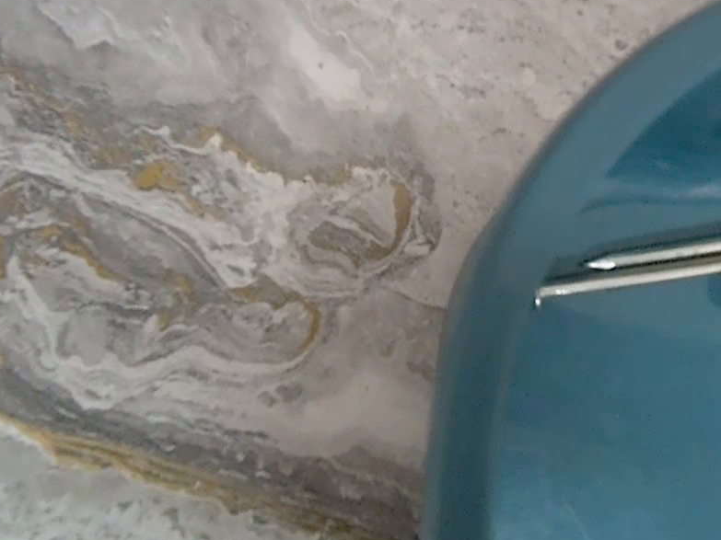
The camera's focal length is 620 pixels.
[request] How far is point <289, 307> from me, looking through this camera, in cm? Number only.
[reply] 11.8
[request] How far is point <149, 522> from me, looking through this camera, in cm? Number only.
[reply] 12.1
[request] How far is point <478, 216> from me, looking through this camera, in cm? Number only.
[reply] 11.8
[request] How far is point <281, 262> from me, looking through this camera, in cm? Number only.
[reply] 11.7
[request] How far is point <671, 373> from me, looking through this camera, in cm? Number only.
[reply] 11.7
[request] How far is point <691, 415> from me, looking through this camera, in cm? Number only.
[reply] 11.8
